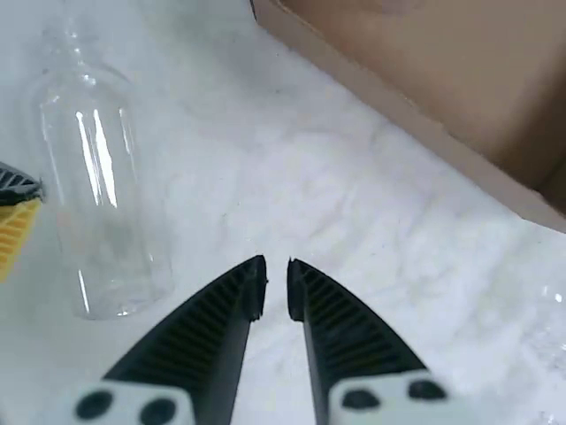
In this image, the depth of the point at (468, 377) is roughly 207 mm.
The actual distance between the point at (468, 377) and the point at (100, 351) is close to 187 mm.
The point at (263, 189) and the point at (94, 226) are 82 mm apart.
The distance from the camera to the point at (510, 381) is 208 mm.
The distance from the camera to the point at (332, 130) is 184 mm.
Straight-line distance, the point at (332, 130) to the point at (439, 213): 66 mm.
Along the camera's viewing axis, the point at (263, 189) is 188 mm out.
